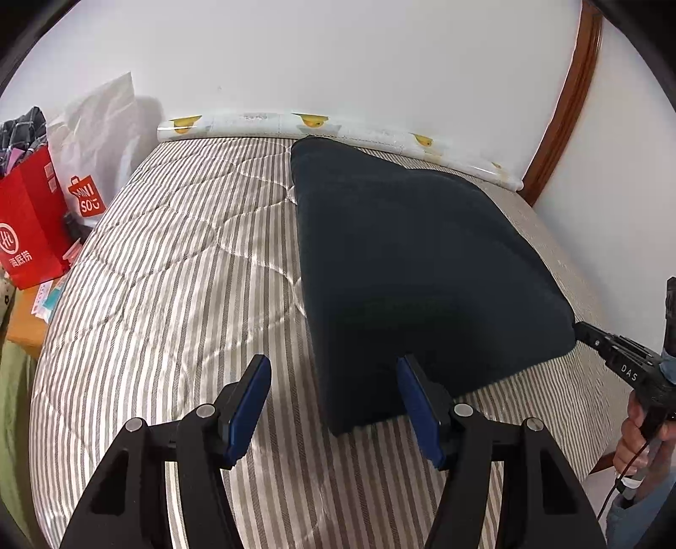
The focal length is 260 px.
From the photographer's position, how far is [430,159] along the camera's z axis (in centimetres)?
48.7

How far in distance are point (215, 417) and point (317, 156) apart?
0.995 ft

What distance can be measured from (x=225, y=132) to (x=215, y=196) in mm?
211

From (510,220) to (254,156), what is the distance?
1.596 feet

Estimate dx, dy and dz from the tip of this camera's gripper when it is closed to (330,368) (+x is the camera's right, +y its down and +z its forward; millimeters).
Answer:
(-1, 6, 1)

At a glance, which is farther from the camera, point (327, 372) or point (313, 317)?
point (313, 317)

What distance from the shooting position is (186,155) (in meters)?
0.333

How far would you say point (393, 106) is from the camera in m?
0.438

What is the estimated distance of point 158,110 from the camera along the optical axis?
334 millimetres

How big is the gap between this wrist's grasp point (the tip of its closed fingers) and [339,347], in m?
0.008

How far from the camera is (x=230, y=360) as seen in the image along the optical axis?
160mm

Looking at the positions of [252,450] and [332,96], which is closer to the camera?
[252,450]

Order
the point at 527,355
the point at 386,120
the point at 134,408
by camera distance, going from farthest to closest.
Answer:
the point at 386,120 > the point at 527,355 > the point at 134,408

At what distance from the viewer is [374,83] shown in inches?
15.56

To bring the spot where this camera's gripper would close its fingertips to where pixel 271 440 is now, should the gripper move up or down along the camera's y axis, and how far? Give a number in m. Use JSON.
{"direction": "down", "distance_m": 0.054}

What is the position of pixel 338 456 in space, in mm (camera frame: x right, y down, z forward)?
(3, 100, 133)

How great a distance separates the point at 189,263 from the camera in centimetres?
20.4

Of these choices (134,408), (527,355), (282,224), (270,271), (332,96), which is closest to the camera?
(134,408)

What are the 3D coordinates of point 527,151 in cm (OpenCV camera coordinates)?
(58.2, -41.6, 53.1)

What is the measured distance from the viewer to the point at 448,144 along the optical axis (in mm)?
507

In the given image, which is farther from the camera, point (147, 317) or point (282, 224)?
point (282, 224)

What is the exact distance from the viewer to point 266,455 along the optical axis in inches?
4.97

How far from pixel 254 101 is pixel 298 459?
1.792 feet

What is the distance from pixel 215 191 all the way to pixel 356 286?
9.19 inches

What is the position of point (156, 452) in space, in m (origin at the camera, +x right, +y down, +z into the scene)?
(-0.057, 0.052, 0.056)

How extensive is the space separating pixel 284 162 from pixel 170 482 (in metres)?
0.399

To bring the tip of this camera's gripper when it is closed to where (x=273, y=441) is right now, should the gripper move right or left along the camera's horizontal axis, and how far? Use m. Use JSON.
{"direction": "left", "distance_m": 0.035}
